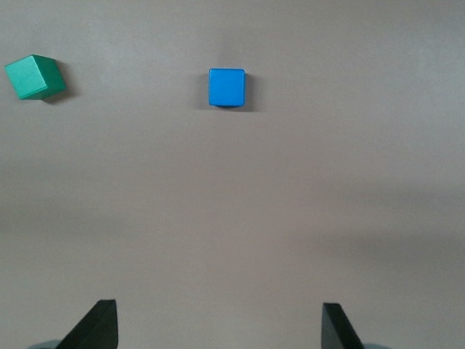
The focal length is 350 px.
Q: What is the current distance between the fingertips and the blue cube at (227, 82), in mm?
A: roughly 371 millimetres
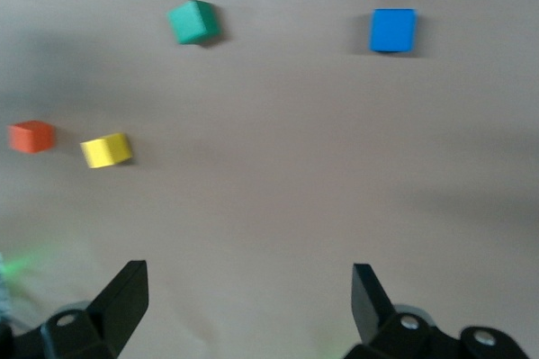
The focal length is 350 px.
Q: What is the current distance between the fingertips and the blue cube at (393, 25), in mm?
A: roughly 359 millimetres
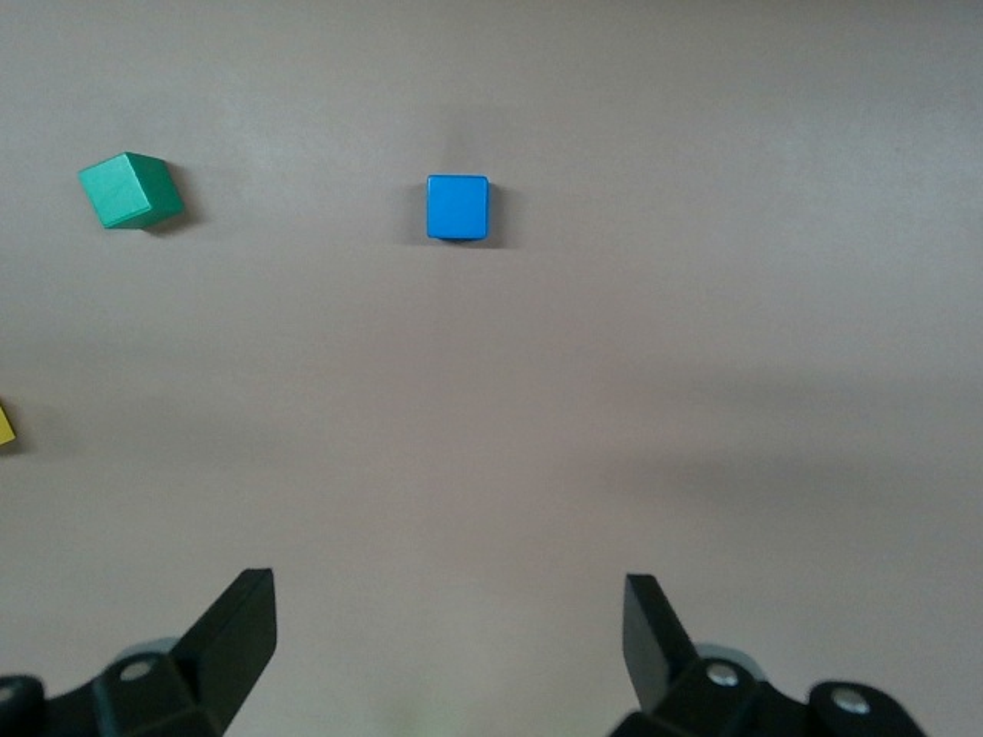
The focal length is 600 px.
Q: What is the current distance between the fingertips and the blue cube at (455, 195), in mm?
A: roughly 372 millimetres
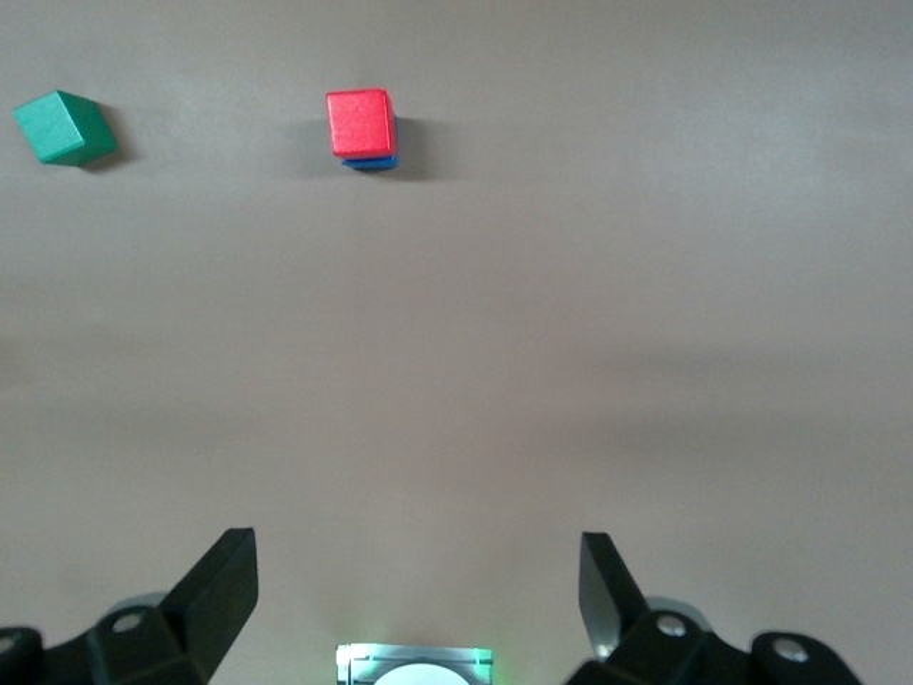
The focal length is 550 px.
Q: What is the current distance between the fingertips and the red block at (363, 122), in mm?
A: roughly 384 millimetres
